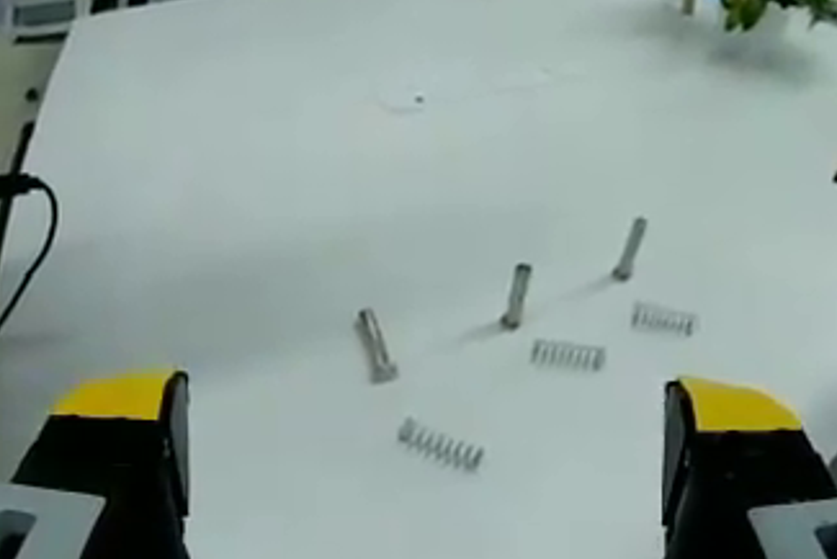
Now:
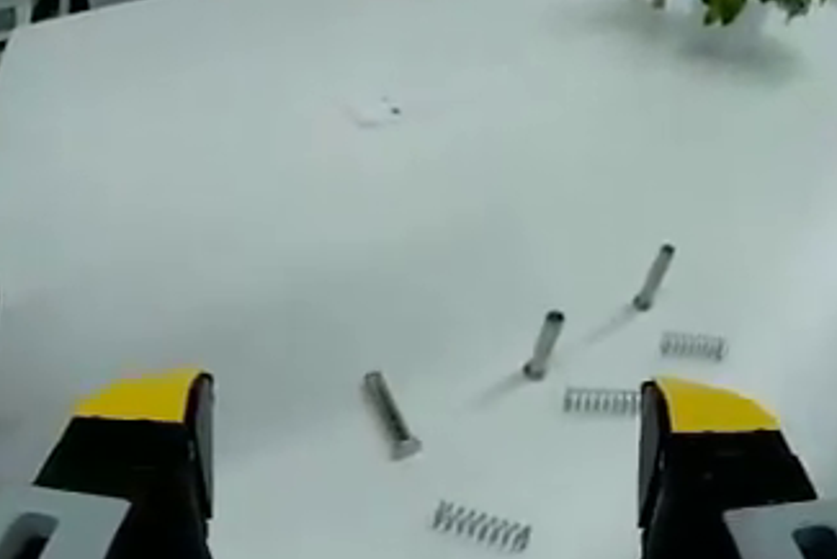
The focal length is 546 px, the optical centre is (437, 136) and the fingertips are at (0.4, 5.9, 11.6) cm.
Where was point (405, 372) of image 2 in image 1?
[394, 313]
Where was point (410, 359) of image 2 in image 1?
[401, 303]
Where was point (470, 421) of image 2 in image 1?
[446, 358]
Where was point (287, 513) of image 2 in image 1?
[274, 421]
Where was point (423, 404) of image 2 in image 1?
[405, 341]
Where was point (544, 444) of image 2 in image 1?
[510, 384]
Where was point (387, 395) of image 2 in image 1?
[376, 330]
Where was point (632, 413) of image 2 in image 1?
[594, 370]
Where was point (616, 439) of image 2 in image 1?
[579, 387]
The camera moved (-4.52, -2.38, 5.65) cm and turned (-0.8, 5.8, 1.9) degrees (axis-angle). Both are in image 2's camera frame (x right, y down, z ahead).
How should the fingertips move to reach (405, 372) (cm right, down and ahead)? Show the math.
Match in image 1: (394, 313)
Lens distortion: too large to triangulate
Depth ~ 32.8 cm
Right of the camera ~ -2.1 cm
Down from the camera ~ 15.2 cm
From the fingertips = (right, down, depth) - fingertips = (-2.1, 15.2, 32.8) - (0.4, 5.9, 11.6) = (-2.5, 9.3, 21.2) cm
Would the fingertips close on that exact spot? no
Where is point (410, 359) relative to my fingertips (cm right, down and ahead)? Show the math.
Match in image 1: (401, 303)
Lens distortion: too large to triangulate
Depth ~ 33.8 cm
Right of the camera ~ -1.8 cm
Down from the camera ~ 14.6 cm
From the fingertips = (right, down, depth) - fingertips = (-1.8, 14.6, 33.8) - (0.4, 5.9, 11.6) = (-2.2, 8.7, 22.2) cm
Would the fingertips close on that exact spot? no
